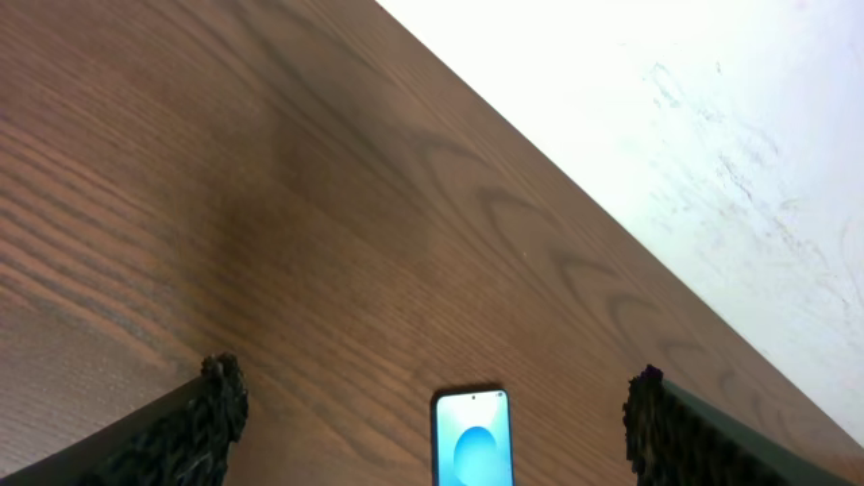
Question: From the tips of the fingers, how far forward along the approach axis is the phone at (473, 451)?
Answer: Roughly 0.172 m.

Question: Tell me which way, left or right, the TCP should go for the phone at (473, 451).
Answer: Right.

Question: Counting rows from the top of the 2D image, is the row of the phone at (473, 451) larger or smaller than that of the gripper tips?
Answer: Larger.

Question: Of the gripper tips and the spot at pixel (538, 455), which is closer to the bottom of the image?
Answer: The spot at pixel (538, 455).

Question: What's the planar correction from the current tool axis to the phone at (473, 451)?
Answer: Right: 0.031 m and down: 0.233 m.

